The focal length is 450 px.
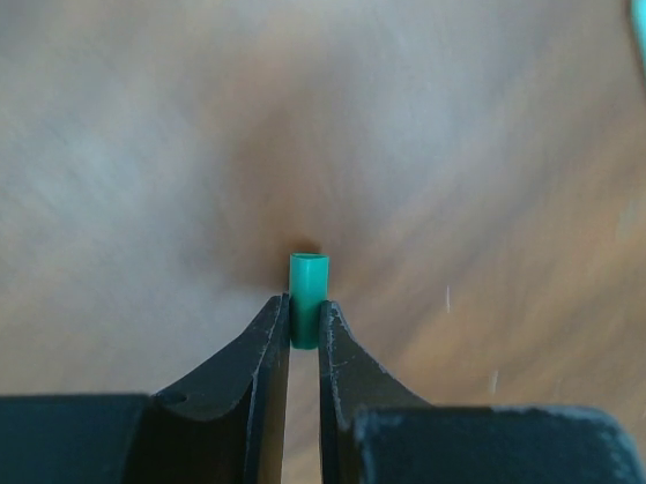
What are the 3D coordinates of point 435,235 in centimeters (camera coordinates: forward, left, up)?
(15.7, -3.9, 0.2)

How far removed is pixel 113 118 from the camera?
0.132 meters

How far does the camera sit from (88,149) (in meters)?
0.135

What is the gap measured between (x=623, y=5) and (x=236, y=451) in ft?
0.531

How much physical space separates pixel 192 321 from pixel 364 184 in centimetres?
7.8

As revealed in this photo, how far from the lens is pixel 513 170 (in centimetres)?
15.1

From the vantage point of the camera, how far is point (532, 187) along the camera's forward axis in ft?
0.506

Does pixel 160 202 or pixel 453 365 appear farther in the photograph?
pixel 453 365

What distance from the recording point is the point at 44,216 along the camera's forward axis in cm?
14.2

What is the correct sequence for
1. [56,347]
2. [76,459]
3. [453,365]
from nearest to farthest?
[76,459], [56,347], [453,365]

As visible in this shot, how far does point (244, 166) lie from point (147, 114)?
3.2cm

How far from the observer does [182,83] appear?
0.428 ft

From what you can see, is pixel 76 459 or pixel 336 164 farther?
pixel 336 164

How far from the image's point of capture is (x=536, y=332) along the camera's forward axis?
0.178 metres

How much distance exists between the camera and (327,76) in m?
0.134

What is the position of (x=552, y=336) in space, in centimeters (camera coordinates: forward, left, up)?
(18.0, -9.3, -3.8)

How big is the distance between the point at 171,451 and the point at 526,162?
144 mm

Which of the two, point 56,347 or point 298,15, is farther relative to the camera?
point 56,347

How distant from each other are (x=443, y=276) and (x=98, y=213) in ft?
0.390

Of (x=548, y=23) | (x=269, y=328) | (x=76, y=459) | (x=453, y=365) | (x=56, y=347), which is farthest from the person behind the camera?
(x=453, y=365)

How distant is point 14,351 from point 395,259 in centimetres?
13.8

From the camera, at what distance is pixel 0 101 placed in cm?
12.8

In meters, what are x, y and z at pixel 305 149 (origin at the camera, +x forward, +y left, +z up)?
(0.141, 0.005, 0.029)
